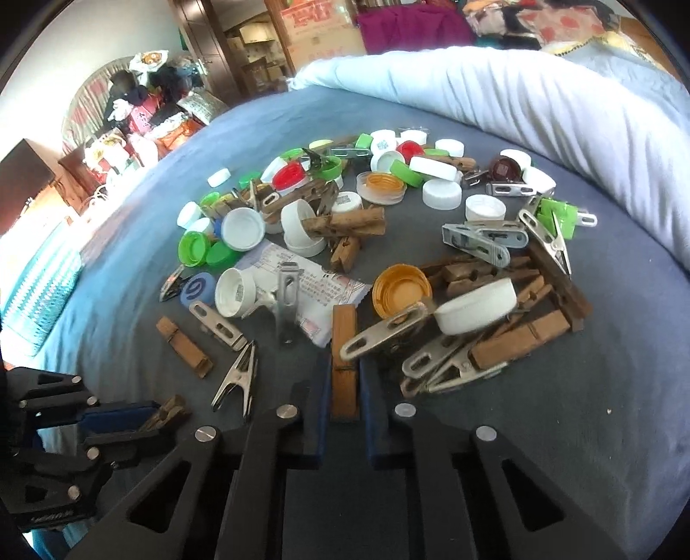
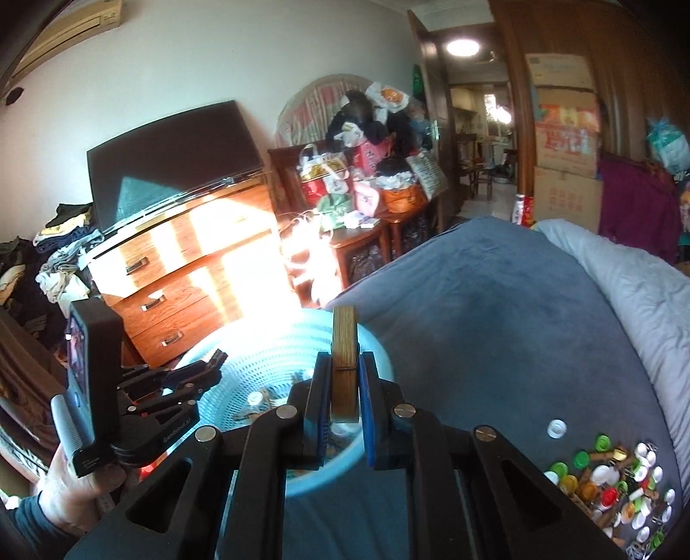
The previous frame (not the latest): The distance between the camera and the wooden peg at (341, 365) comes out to 11.2 cm.
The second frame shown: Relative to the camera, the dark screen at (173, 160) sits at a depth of 96.5 cm.
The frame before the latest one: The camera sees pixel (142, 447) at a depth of 9.3 cm.
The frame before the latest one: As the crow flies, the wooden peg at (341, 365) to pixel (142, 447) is 12.0 cm.
